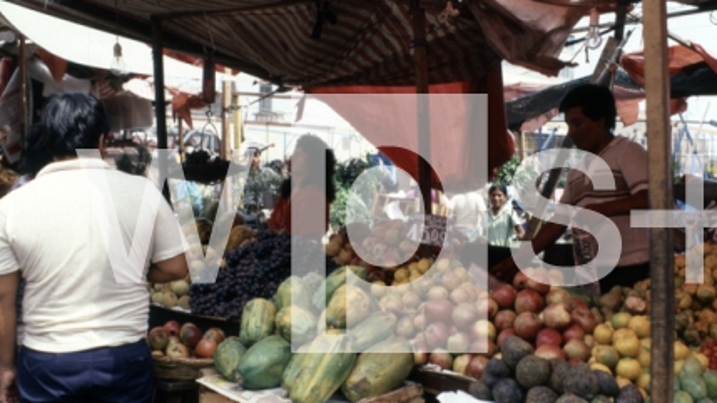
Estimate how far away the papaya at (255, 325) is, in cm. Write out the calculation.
Edges: (256, 297), (256, 342)
True size ≈ 20.7 cm
Size in the image = 342 − 297 = 45 px
Focal length ≈ 760 px
Distance from the camera = focal length × true size / size in the image = 760 × 20.7 / 45 = 349.6 cm
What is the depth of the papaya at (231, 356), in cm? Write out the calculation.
Edges: (237, 337), (222, 378)
True size ≈ 19.9 cm
Size in the image = √((237 − 222)² + (378 − 337)²) = 44 px
Distance from the camera = focal length × true size / size in the image = 760 × 19.9 / 44 = 343.7 cm
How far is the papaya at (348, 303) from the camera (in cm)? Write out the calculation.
Edges: (326, 307), (371, 307)
True size ≈ 19.6 cm
Size in the image = 371 − 326 = 45 px
Distance from the camera = focal length × true size / size in the image = 760 × 19.6 / 45 = 331.0 cm
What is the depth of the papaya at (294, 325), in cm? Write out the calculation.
Edges: (275, 322), (317, 322)
True size ≈ 18.9 cm
Size in the image = 317 − 275 = 42 px
Distance from the camera = focal length × true size / size in the image = 760 × 18.9 / 42 = 342.0 cm
